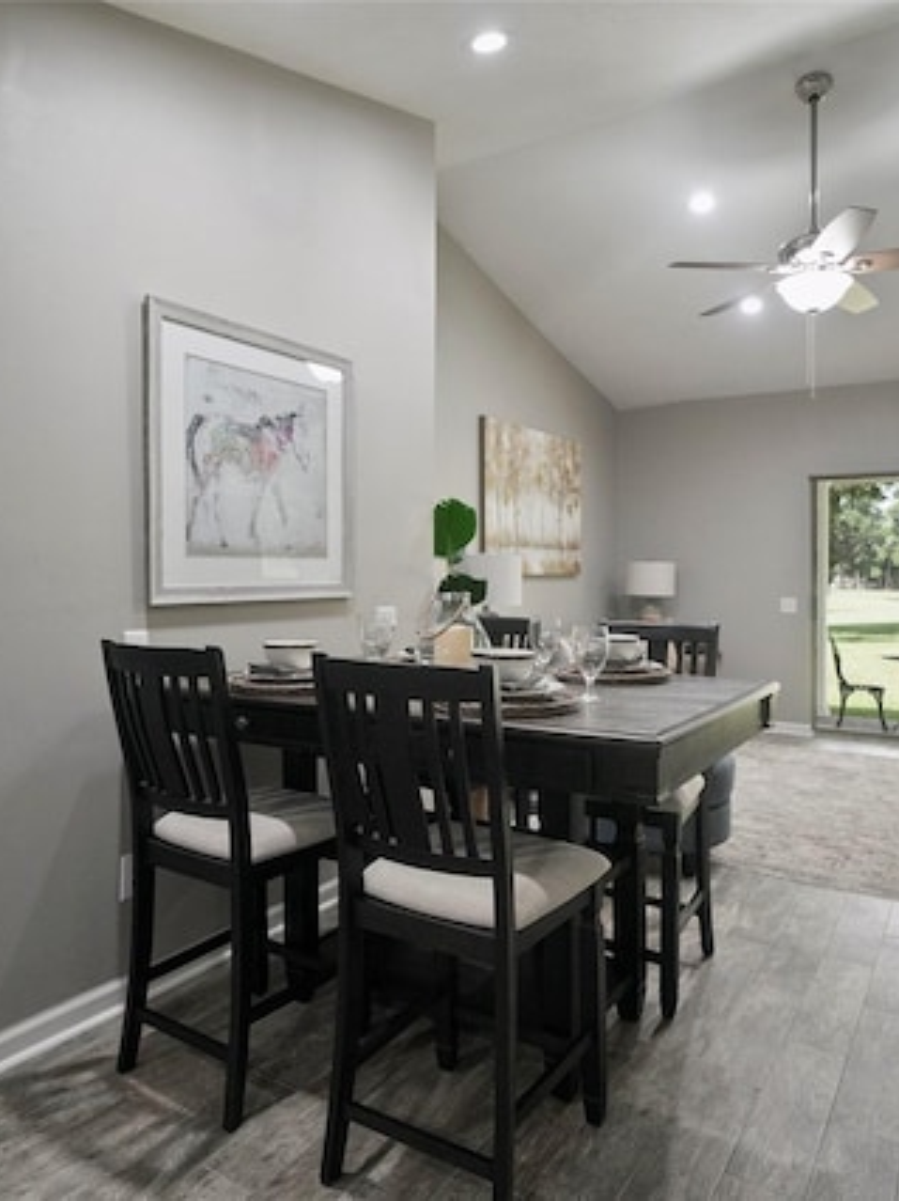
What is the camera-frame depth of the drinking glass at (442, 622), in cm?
256.4
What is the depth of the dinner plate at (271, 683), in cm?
236.3
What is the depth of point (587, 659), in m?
2.305
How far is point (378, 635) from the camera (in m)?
2.543
